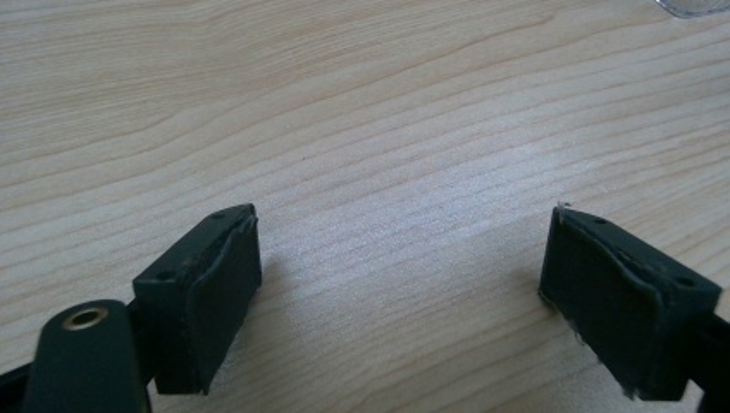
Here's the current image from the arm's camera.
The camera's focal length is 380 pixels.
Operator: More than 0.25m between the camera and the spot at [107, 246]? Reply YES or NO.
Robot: NO.
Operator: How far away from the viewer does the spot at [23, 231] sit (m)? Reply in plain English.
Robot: From the lens, the spot at [23, 231] is about 0.112m away.
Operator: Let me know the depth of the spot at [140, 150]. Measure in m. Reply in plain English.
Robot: From the viewpoint of this photo, the spot at [140, 150] is 0.126m away.
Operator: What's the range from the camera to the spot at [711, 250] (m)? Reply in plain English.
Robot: The distance from the camera to the spot at [711, 250] comes out to 0.111m.
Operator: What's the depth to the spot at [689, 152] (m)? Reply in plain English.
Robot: The spot at [689, 152] is at a depth of 0.128m.
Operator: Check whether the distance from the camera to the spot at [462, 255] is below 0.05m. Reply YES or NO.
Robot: NO.
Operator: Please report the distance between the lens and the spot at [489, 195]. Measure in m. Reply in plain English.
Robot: Relative to the camera, the spot at [489, 195] sits at a depth of 0.119m.
